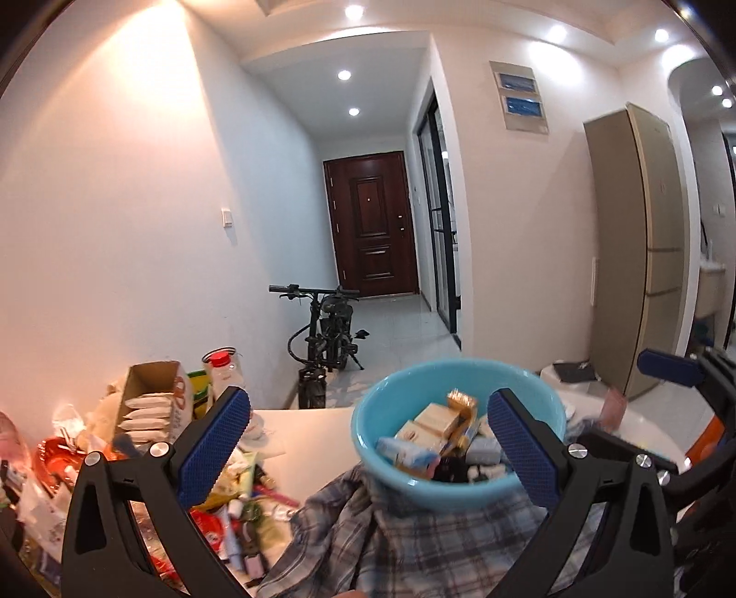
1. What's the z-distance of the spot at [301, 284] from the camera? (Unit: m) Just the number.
2.45
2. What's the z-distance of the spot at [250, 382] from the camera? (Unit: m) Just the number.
1.37
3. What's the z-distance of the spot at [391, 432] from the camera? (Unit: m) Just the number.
0.42
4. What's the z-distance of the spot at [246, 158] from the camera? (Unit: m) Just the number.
1.45
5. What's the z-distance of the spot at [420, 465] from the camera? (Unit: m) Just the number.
0.30
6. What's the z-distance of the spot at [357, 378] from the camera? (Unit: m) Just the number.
2.14
